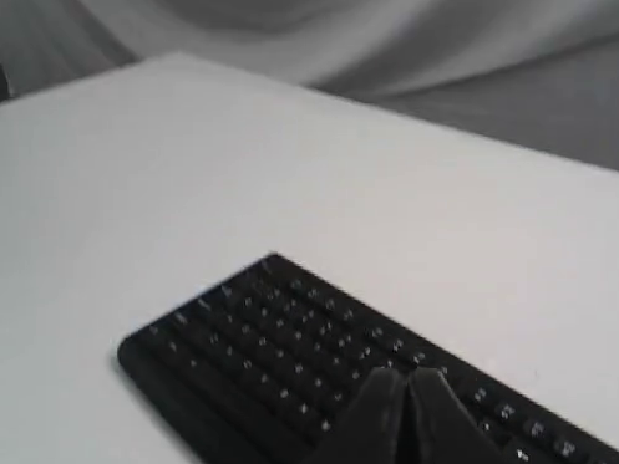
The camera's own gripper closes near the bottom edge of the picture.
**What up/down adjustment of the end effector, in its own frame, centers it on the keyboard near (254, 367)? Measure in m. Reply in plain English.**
It's 0.115 m down.

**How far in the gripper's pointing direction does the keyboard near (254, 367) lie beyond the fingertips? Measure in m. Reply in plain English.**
The keyboard: 0.239 m.

